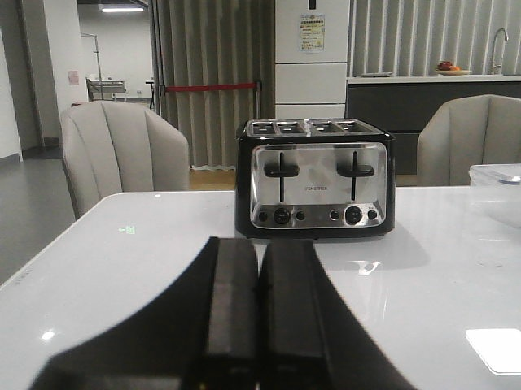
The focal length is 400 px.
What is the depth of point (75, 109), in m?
1.473
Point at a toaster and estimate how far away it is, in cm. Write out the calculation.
Pixel: (315, 179)
Edge pixels: (236, 178), (393, 178)
Size in pixels = 393 - 236 = 157 px
Actual size ~ 24.7 cm
Depth = focal length * actual size / size in pixels = 400 * 24.7 / 157 = 62.9 cm
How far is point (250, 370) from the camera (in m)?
0.072
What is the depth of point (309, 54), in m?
2.953
